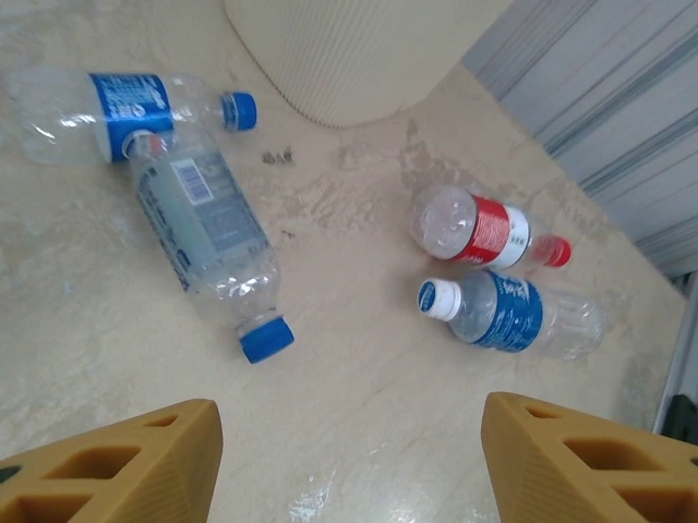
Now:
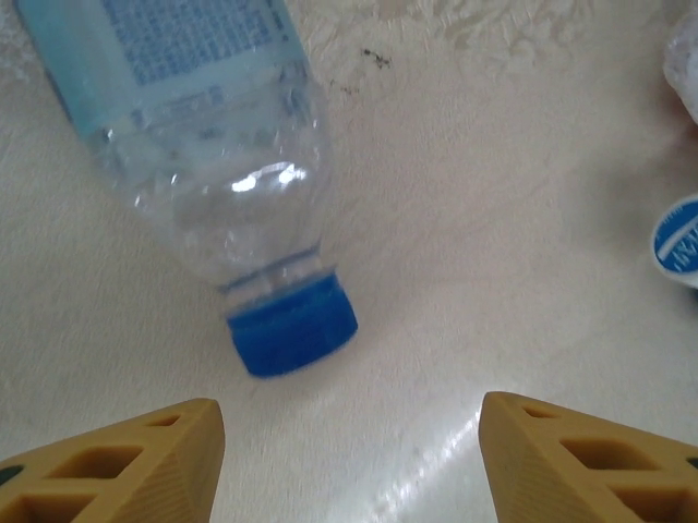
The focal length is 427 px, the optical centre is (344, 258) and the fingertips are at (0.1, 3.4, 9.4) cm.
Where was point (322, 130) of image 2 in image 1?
[276, 262]
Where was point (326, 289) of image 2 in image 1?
[279, 322]
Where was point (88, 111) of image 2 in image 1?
[198, 261]
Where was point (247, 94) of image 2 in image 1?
[252, 252]
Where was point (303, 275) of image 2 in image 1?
[269, 317]
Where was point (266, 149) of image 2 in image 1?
[258, 270]
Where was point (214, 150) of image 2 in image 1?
[243, 271]
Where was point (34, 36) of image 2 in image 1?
[171, 237]
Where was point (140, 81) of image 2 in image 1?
[217, 250]
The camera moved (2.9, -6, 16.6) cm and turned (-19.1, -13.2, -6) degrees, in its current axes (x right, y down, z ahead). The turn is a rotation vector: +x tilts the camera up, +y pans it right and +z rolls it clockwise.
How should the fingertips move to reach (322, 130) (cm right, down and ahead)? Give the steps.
Match in image 1: (276, 262)
Lens distortion: small
With the camera's turn undone = (276, 262) rotated by (19.1, 13.2, 6) degrees = (382, 113)
Shift in x = 382 - 322 = 60 px
Pixels from centre = 382 - 344 = 38 px
Depth = (focal length * move right - pixels from centre * move ahead) / shift = (427 * 2.9 - 38 * 16.6) / 60 = (1238.3 - 630.8) / 60 = 607.5 / 60 = 10.1 cm
Right of the camera = (x - centre x) * depth / focal length = (322 - 344) * 10.1 / 427 = -0.5 cm
Down from the camera = (y - centre y) * depth / focal length = (130 - 258) * 10.1 / 427 = -3.0 cm
From the fingertips = (right, down, depth) - fingertips = (-0.5, -3.0, 10.1) - (0.1, 3.4, 9.4) = (-0.6, -6.4, 0.7) cm
Would closing now pinch that exact spot? no
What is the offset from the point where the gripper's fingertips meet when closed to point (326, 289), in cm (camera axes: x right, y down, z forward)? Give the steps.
Match in image 1: (279, 322)
Lens distortion: small
With the camera's turn undone = (279, 322) rotated by (19.1, 13.2, 6) degrees = (380, 176)
Shift in y = 176 - 289 = -113 px
Pixels from centre = 176 - 258 = -82 px
Depth = (focal length * move down - pixels from centre * move ahead) / shift = (427 * (-6) - (-82) * 16.6) / (-113) = (-2562 - (-1361.2)) / (-113) = -1200.8 / (-113) = 10.6 cm
Right of the camera = (x - centre x) * depth / focal length = (326 - 344) * 10.6 / 427 = -0.4 cm
Down from the camera = (y - centre y) * depth / focal length = (289 - 258) * 10.6 / 427 = 0.8 cm
From the fingertips = (right, down, depth) - fingertips = (-0.4, 0.8, 10.6) - (0.1, 3.4, 9.4) = (-0.5, -2.6, 1.2) cm
Would closing now pinch that exact spot? no
